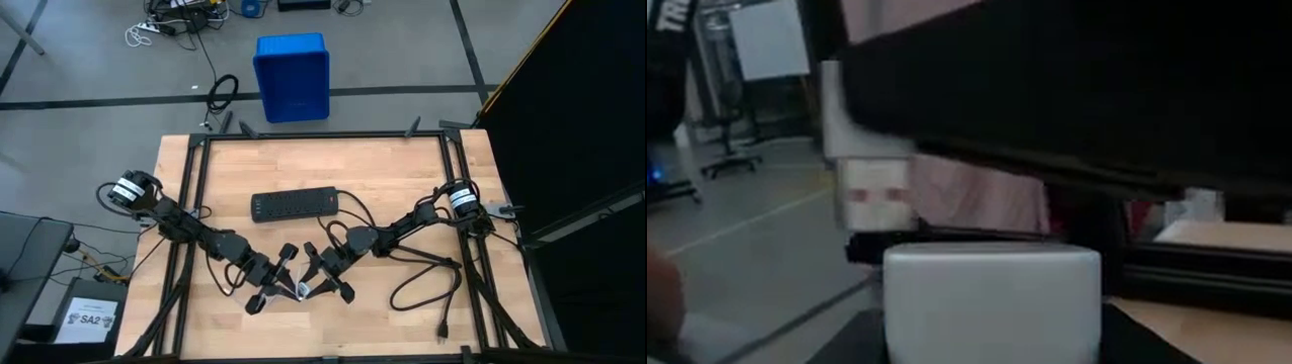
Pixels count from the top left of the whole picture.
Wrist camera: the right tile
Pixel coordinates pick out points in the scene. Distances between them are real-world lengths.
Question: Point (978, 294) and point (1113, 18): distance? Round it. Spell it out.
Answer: five centimetres

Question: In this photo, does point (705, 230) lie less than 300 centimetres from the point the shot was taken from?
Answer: no

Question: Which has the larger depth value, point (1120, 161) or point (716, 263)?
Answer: point (716, 263)

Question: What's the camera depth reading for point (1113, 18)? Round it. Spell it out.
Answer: eleven centimetres

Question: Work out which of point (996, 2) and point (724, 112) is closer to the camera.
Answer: point (996, 2)

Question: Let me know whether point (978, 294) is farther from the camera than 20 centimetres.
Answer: no

